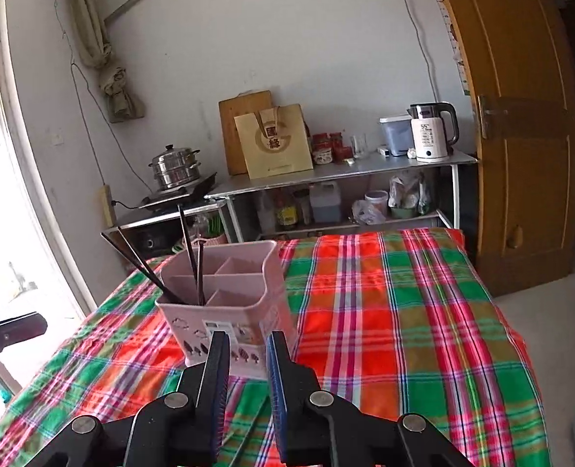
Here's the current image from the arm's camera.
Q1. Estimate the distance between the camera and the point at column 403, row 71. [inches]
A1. 54.3in

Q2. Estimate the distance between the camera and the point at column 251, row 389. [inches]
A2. 12.8in

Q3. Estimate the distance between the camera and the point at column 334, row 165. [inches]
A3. 55.1in

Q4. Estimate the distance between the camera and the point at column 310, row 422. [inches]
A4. 2.7in

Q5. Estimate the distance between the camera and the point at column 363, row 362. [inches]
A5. 13.0in

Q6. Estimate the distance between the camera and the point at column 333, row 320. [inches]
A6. 16.4in

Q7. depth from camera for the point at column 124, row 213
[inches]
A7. 62.9in

